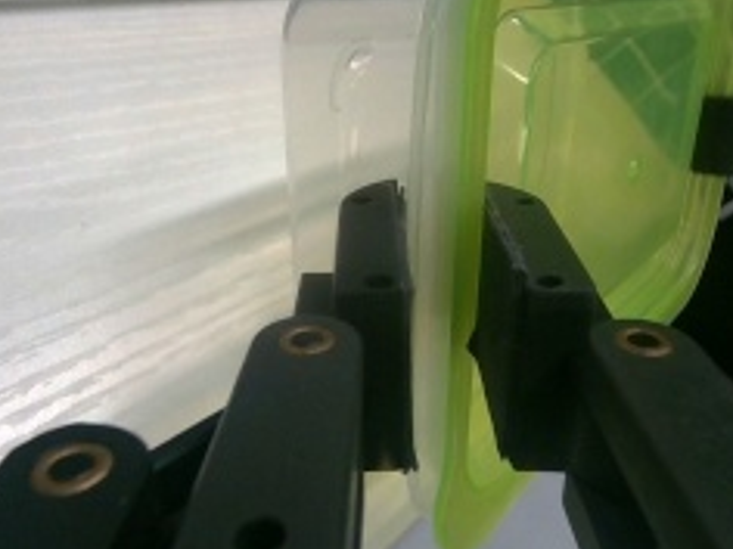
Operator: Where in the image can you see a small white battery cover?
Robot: not in frame
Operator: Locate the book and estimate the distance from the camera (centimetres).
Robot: no book visible
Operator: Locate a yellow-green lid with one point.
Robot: (594,119)
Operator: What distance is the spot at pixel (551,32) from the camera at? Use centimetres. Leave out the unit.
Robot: 17.1
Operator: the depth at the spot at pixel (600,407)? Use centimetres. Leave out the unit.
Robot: 7.3
